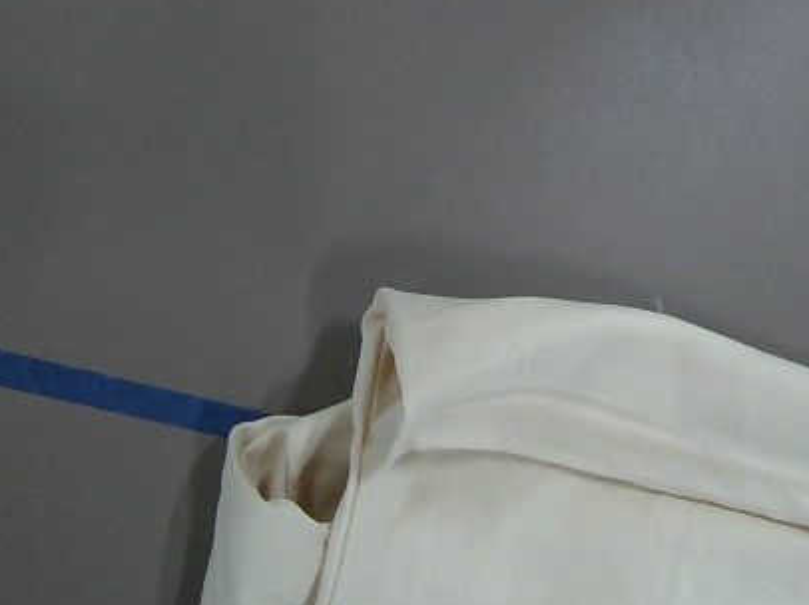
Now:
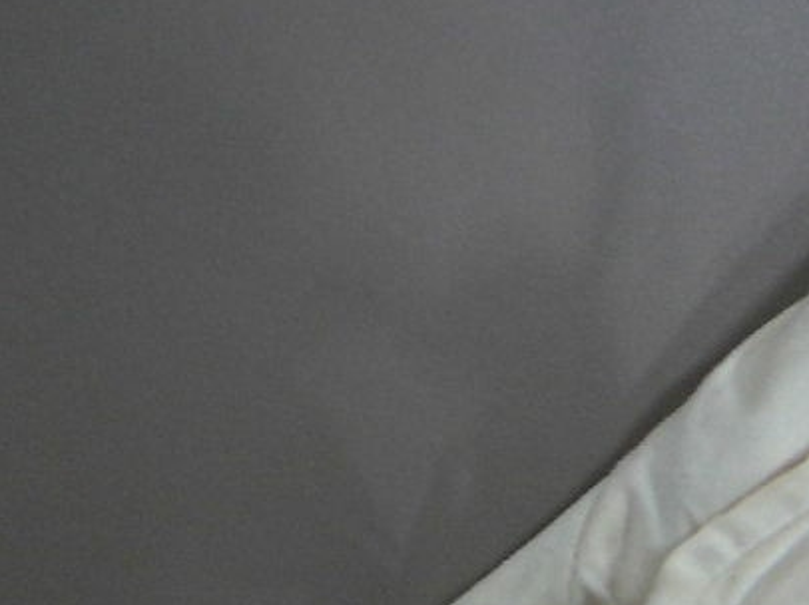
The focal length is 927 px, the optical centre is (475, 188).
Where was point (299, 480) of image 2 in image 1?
out of view
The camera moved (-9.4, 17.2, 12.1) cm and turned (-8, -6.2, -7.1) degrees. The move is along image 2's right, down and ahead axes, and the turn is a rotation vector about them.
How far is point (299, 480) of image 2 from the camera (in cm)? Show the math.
Same point in image 1: out of view, so can't triangulate
Estimated depth ~ 15.4 cm
